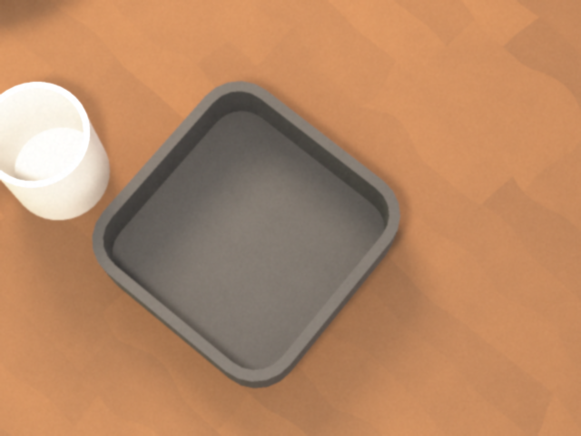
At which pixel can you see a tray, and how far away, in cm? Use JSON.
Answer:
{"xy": [247, 232], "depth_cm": 79.0}

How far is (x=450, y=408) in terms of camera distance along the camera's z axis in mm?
764

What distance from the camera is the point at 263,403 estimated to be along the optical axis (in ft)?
2.510

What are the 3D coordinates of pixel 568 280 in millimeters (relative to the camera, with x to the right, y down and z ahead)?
(188, 42, 785)

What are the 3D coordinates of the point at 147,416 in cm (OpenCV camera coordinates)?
(-9.4, 13.1, 76.3)

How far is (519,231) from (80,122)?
0.307m

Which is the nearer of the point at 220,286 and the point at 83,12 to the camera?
the point at 220,286

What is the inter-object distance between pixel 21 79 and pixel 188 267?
0.600ft

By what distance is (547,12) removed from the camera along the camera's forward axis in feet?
2.733

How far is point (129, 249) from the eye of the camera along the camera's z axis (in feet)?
2.585

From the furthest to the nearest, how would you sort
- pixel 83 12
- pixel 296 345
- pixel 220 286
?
1. pixel 83 12
2. pixel 220 286
3. pixel 296 345

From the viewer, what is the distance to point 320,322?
735 millimetres

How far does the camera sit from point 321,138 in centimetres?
76.5

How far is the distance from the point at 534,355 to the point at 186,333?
9.14 inches

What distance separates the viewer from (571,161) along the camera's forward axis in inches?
31.71

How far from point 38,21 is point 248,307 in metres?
0.258

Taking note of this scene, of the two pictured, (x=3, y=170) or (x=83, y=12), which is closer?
(x=3, y=170)

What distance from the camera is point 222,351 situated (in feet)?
2.528
